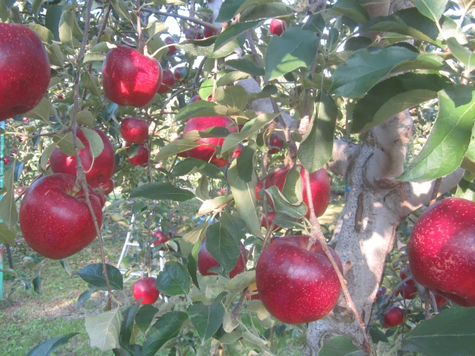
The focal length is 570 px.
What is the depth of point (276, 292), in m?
0.495
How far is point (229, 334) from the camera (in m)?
0.514
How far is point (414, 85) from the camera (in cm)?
42.8
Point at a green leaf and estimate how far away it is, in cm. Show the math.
Location: (448, 134)
Opposite edges: (420, 181), (474, 89)
Size in pixels = sqrt((474 - 420)^2 + (181 - 89)^2) = 107 px
Physical size: about 7.2 cm
Distance = focal length * physical size / size in pixels = 570 * 7.2 / 107 = 38.4 cm
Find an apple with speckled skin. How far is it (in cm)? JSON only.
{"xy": [464, 253], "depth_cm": 47.3}
